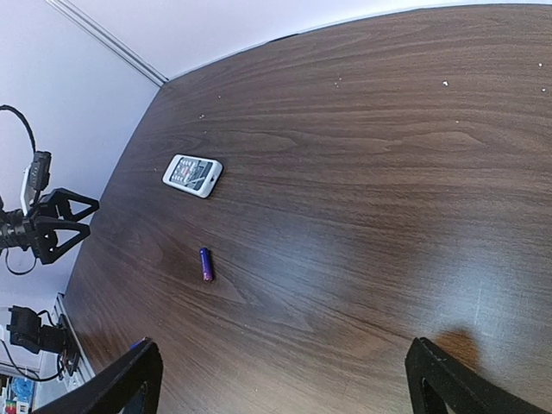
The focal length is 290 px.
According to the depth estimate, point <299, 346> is twenty-three centimetres from the camera.
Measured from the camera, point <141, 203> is fifty-two centimetres away.
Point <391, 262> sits twenty-two centimetres from the camera.
